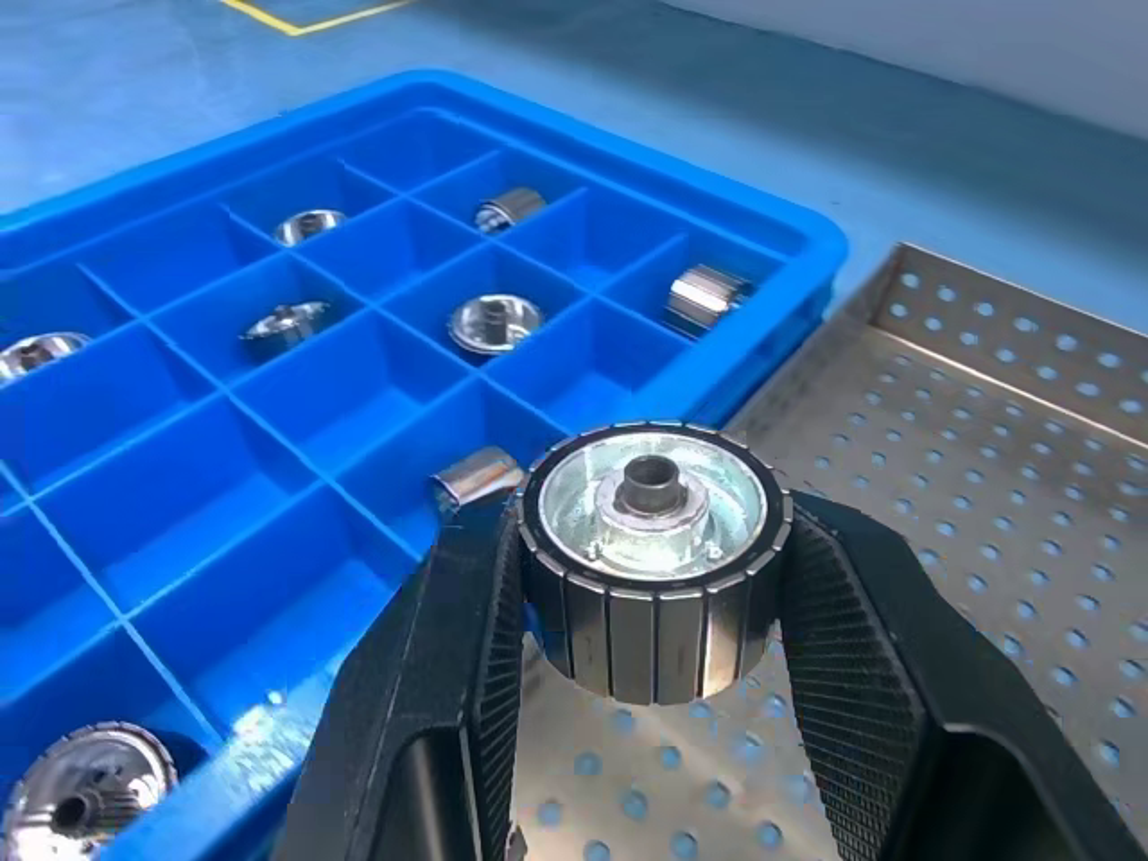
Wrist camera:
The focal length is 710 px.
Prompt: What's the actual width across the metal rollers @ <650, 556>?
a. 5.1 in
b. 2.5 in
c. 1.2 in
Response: c

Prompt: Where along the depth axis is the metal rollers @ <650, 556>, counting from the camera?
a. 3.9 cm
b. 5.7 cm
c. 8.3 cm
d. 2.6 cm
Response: c

